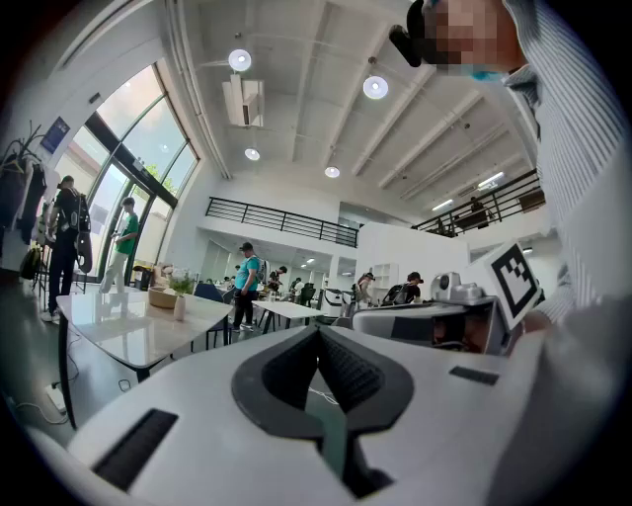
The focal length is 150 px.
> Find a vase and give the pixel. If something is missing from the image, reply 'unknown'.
(180, 306)
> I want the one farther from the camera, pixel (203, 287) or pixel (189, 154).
pixel (189, 154)
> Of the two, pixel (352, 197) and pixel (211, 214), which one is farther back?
pixel (352, 197)
